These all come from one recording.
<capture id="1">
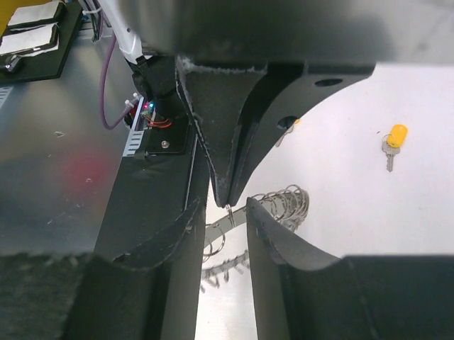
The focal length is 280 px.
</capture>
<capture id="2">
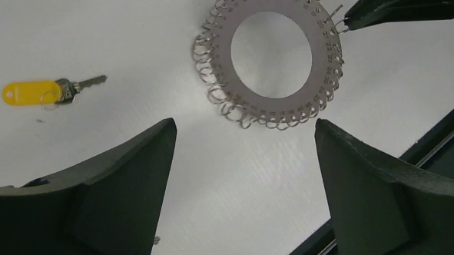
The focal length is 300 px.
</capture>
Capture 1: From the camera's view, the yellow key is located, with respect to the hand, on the right.
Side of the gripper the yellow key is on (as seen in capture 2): left
